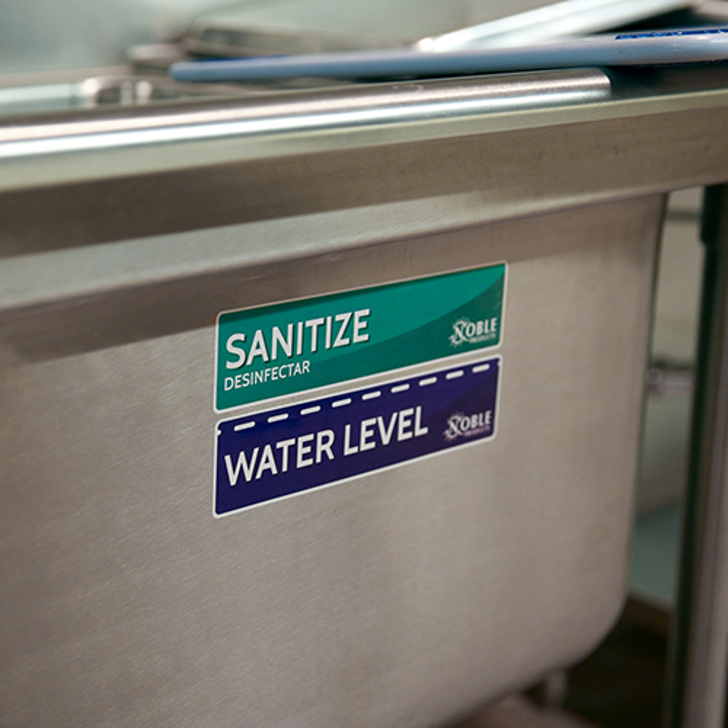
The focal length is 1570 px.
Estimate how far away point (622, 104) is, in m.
1.059
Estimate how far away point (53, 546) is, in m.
0.914
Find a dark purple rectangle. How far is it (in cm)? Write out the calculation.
Pixel: (351, 433)
Opposite edges: (217, 473), (497, 392)
Span in the image = sqrt((497 - 217)^2 + (473 - 392)^2) = 291 px
True span: about 19.1 cm
Depth = focal length * true span / span in the image = 1570 * 19.1 / 291 = 103.0 cm
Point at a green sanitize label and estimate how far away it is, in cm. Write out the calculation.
Pixel: (355, 334)
Opposite edges: (219, 366), (504, 296)
Span in the image = sqrt((504 - 219)^2 + (366 - 296)^2) = 293 px
True span: about 18.9 cm
Depth = focal length * true span / span in the image = 1570 * 18.9 / 293 = 101.3 cm
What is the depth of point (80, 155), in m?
0.819
